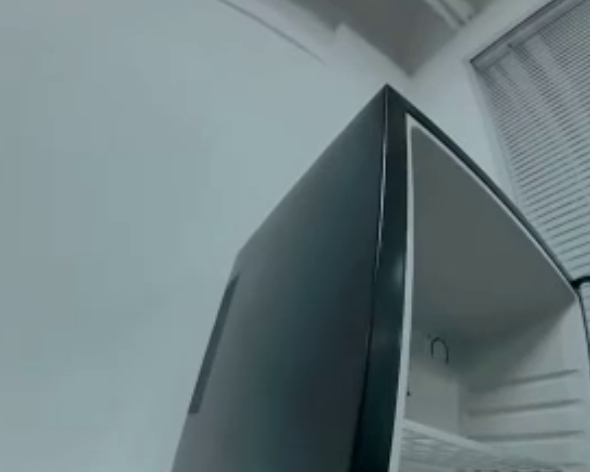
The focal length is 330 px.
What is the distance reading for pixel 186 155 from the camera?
25.34 inches

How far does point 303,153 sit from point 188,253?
0.421 meters

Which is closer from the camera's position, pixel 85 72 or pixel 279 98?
pixel 85 72

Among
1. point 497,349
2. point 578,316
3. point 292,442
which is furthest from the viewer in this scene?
point 497,349

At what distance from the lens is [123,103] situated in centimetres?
63.7

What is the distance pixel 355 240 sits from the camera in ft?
0.653

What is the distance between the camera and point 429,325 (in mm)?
487

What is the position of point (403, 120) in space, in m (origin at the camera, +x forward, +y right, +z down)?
(0.269, 0.088, -0.096)

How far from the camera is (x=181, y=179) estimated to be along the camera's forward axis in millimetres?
609

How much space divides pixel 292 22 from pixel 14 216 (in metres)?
1.201

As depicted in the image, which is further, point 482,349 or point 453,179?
point 482,349

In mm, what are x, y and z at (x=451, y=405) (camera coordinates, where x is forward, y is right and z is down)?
(442, 253, 255)

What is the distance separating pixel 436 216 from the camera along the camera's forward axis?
0.338 meters

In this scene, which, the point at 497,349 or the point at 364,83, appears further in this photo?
the point at 364,83

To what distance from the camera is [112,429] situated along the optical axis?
1.130ft

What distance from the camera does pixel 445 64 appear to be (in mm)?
1384

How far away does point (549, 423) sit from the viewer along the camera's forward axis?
319mm

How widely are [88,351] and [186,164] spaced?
391 mm

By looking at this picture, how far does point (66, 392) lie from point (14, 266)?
201 millimetres

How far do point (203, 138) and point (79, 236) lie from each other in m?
0.334

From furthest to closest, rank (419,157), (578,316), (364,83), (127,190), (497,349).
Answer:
(364,83), (127,190), (497,349), (578,316), (419,157)

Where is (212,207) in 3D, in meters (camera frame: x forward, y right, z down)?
(0.609, -0.152, -0.055)

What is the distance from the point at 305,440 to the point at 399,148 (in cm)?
20.5
